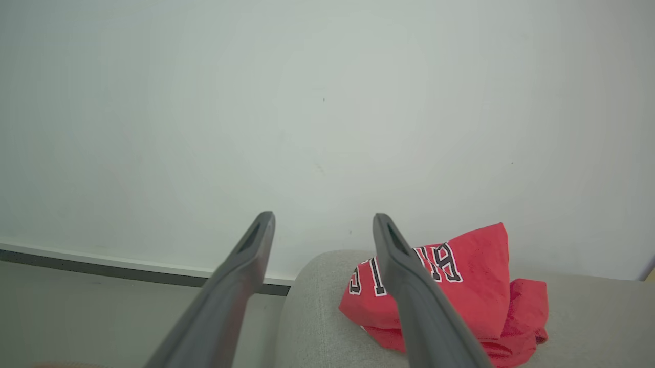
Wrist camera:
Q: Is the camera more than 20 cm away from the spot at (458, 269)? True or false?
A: true
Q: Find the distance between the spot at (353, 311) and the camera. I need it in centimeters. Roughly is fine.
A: 29 cm
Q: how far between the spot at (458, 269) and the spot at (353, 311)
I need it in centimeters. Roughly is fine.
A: 13 cm
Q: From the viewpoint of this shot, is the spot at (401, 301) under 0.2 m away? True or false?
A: true
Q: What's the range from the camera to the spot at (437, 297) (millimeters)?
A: 69 mm
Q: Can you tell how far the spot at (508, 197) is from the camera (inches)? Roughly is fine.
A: 28 in
